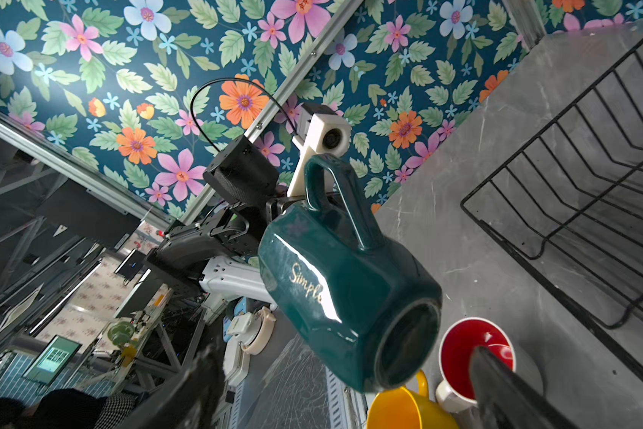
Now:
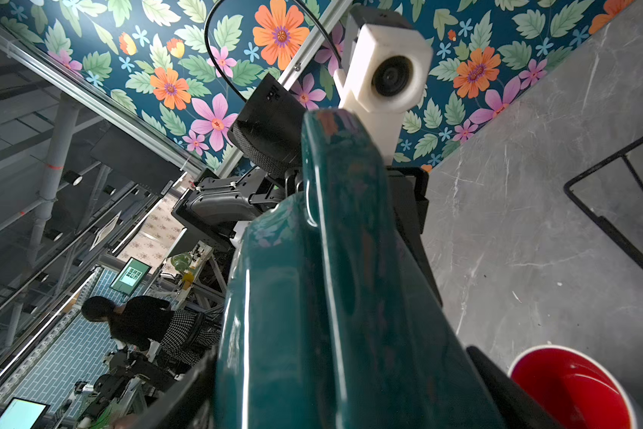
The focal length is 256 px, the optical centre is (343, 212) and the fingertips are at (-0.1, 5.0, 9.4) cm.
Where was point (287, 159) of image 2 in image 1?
[262, 195]
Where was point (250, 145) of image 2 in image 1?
[232, 184]
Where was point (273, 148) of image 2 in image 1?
[248, 187]
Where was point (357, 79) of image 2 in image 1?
[313, 141]
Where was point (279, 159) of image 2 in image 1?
[256, 194]
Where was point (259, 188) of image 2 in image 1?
[219, 222]
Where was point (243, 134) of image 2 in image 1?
[225, 176]
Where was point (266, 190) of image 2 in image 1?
[224, 222]
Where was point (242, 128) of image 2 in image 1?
[223, 172]
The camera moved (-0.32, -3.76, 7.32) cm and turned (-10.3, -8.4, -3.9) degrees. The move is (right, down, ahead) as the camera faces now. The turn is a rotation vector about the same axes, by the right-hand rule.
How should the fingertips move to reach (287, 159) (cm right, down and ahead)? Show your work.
In image 1: (262, 195)
Lens distortion: small, but non-square pixels can throw off triangulation
Depth by eye ~ 22.1 cm
Right of the camera ~ -4.9 cm
Down from the camera ~ -4.3 cm
Offset = (right, down, depth) - fingertips = (-4.9, -4.3, 22.1) - (-0.1, 5.0, 9.4) = (-4.8, -9.3, 12.7) cm
Is that point where the fingertips would close? no
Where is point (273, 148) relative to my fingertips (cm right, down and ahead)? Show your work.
In image 1: (248, 187)
Lens distortion: small, but non-square pixels can throw off triangulation
Depth by eye ~ 21.5 cm
Right of the camera ~ -5.9 cm
Down from the camera ~ -5.1 cm
Offset = (right, down, depth) - fingertips = (-5.9, -5.1, 21.5) - (-0.1, 5.0, 9.4) = (-5.8, -10.1, 12.1) cm
Is that point where the fingertips would close? no
